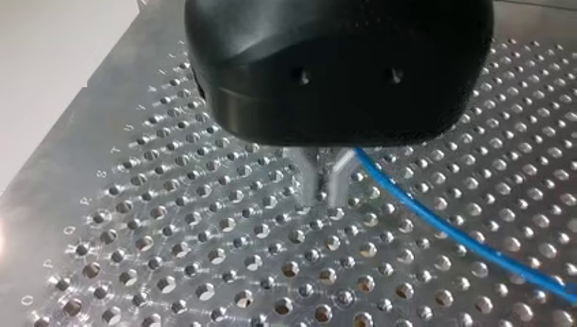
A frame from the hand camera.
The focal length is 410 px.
(1) Are the camera and point 558,22 separated by more than 17 cm?
a: No
b: Yes
Solution: b
(2) How far back from the lens is point 447,248?
a: 23.1 cm
b: 12.7 cm
Solution: a
(3) What depth would a depth sensor at the camera report for point 494,225?
a: 44.7 cm
b: 24.3 cm
Solution: b
